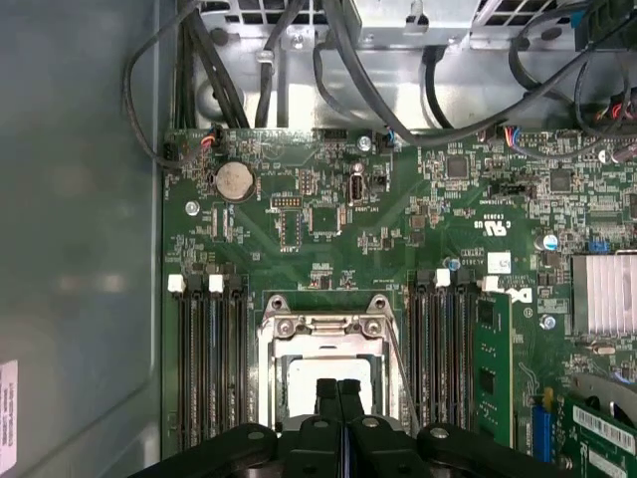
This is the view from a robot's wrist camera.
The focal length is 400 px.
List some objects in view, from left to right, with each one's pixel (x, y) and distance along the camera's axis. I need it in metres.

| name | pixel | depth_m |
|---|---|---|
| black RAM slot | [184, 310] | 0.210 |
| black cable | [188, 66] | 0.232 |
| black RAM slot | [203, 322] | 0.210 |
| black cable | [207, 51] | 0.223 |
| black RAM slot | [215, 417] | 0.210 |
| black RAM slot | [240, 301] | 0.209 |
| black cable | [265, 91] | 0.232 |
| black cable | [330, 101] | 0.233 |
| black cable | [333, 19] | 0.150 |
| black RAM slot | [418, 337] | 0.211 |
| black cable | [432, 55] | 0.225 |
| green expansion card | [469, 284] | 0.209 |
| black cable | [523, 77] | 0.207 |
| blue connector | [541, 420] | 0.206 |
| blue connector | [593, 246] | 0.212 |
| silver heat sink | [604, 287] | 0.205 |
| black cable | [608, 132] | 0.205 |
| black cable | [627, 93] | 0.206 |

